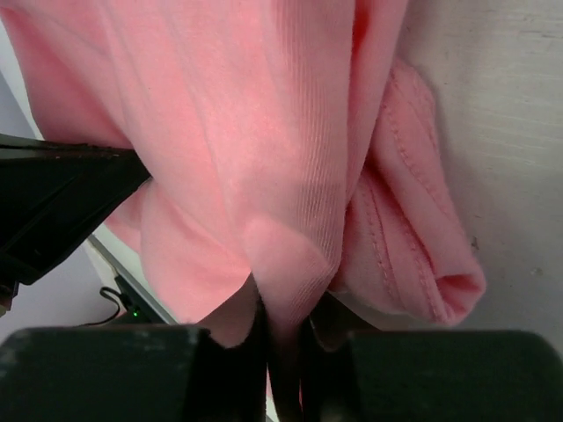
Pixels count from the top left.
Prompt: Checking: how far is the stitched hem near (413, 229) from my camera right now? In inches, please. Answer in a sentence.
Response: The range from the camera to the stitched hem near (413, 229) is 3.4 in.

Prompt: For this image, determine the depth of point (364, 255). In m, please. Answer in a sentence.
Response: From the viewpoint of this photo, point (364, 255) is 0.093 m away.

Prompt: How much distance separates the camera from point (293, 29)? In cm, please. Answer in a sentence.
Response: From where the picture was taken, point (293, 29) is about 6.3 cm away.

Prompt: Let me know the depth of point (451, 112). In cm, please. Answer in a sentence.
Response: The estimated depth of point (451, 112) from the camera is 7.2 cm.

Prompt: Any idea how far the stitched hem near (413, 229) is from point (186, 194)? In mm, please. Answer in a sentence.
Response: The distance separating the stitched hem near (413, 229) and point (186, 194) is roughly 93 mm.

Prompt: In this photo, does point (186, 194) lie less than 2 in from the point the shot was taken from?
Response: no

